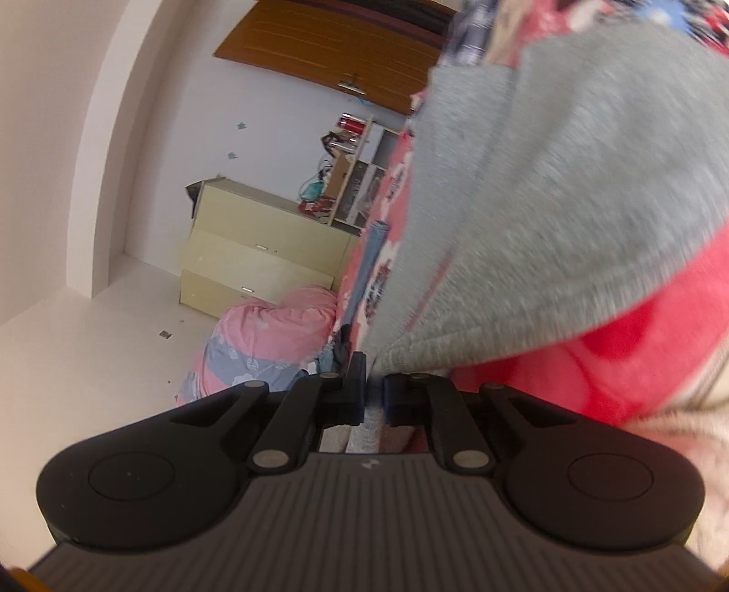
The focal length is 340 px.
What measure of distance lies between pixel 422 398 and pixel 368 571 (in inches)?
2.45

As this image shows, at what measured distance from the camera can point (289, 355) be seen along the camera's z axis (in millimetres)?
1230

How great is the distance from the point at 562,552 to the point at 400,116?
2.908m

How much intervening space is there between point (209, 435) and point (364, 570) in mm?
44

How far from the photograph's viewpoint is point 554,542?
39mm

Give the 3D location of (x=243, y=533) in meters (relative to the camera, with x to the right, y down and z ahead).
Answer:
(-0.020, 0.036, 0.042)

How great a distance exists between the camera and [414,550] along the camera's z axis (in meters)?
0.041

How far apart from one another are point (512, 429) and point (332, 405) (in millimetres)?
51

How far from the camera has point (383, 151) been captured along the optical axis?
2.454 meters

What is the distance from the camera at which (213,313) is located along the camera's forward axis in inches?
96.97

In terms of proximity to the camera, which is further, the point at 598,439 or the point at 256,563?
the point at 598,439

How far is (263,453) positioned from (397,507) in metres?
0.029

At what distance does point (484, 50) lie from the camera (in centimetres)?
31.7

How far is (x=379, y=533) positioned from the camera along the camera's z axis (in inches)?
1.73

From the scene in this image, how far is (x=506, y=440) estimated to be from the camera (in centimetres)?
7.0

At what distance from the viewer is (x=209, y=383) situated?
118.8 cm

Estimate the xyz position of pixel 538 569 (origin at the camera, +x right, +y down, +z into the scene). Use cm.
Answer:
(2.5, 4.0, 3.5)

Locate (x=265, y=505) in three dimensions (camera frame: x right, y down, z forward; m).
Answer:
(-0.018, 0.034, 0.048)
